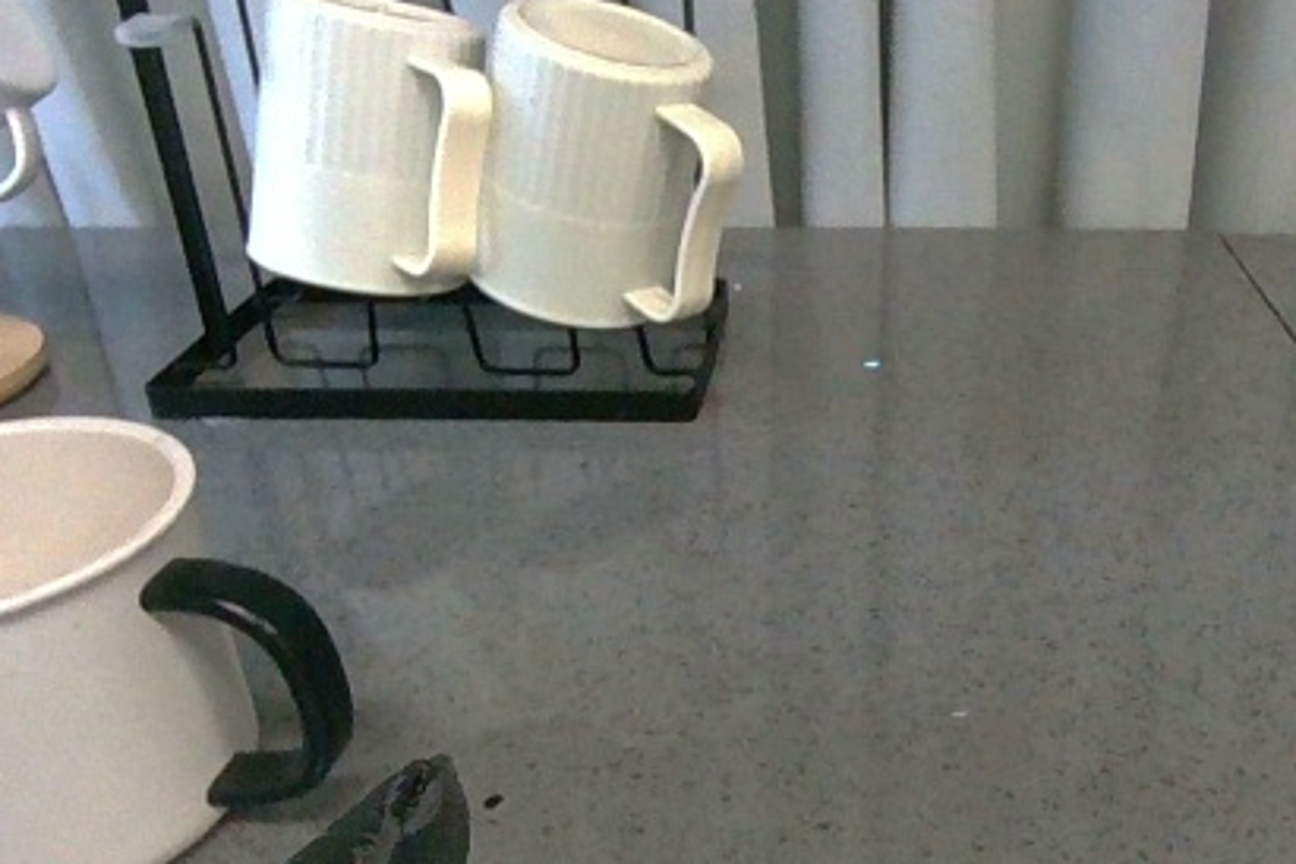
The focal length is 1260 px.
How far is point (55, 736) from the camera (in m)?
0.264
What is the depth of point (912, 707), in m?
0.356
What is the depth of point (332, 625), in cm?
38.6
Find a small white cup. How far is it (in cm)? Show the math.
Position in the image: (373, 93)
Endpoints: (358, 291), (382, 2)
Apparent size = sqrt((382 - 358)**2 + (291 - 2)**2) = 290 px
Actual size ~ 10.1 cm
Depth = focal length * actual size / apparent size = 1260 * 10.1 / 290 = 43.9 cm
